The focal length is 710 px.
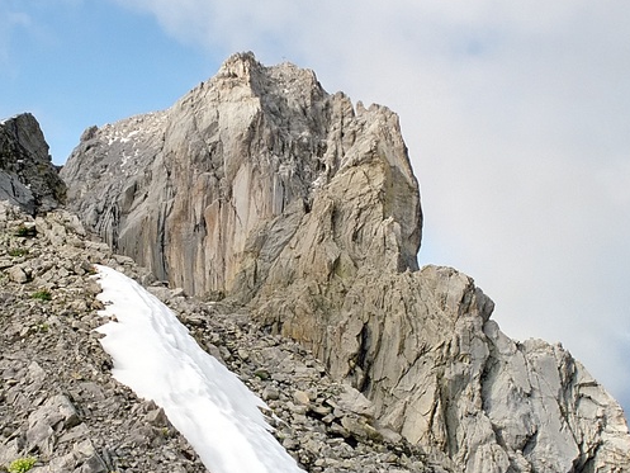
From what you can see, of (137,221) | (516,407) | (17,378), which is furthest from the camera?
(137,221)

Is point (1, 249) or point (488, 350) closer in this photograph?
point (1, 249)

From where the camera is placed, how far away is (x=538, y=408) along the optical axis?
5921 cm

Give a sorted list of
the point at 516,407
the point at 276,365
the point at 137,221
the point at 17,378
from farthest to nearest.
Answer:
the point at 137,221
the point at 516,407
the point at 276,365
the point at 17,378

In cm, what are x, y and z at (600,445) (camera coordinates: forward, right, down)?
(5966, 2353, 1732)

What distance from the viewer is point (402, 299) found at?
2398 inches

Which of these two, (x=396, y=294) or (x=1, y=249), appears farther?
(x=396, y=294)

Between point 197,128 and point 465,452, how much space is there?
137ft

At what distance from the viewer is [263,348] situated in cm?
2304

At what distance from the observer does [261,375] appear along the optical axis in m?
20.5

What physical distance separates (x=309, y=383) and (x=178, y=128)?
5883cm

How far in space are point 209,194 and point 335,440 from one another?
183ft

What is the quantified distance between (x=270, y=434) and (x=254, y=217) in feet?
177

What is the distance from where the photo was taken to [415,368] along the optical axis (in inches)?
2325

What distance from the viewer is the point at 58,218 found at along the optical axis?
95.3 ft

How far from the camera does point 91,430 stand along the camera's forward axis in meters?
12.3

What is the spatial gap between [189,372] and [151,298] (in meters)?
4.84

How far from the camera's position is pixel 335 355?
5911cm

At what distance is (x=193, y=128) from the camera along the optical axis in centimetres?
7428

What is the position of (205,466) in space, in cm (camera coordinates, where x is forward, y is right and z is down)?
(1254, -197, 415)

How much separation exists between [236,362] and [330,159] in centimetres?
5501

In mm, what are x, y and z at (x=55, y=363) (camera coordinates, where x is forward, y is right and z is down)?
(14707, -5558, 2710)
